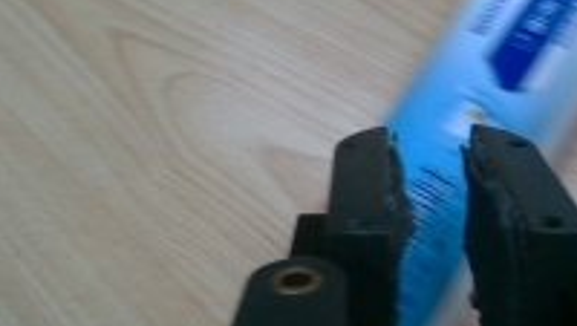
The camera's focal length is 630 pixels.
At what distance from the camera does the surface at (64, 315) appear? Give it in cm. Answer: It's 17.7 cm away.
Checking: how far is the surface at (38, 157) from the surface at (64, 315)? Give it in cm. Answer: About 5.2 cm.
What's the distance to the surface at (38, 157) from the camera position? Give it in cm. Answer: Approximately 20.2 cm.
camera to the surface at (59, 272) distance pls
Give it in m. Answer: I'd say 0.183 m.
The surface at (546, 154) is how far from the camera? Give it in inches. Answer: Estimated at 5.4 in.
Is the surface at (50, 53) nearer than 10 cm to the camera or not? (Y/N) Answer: N
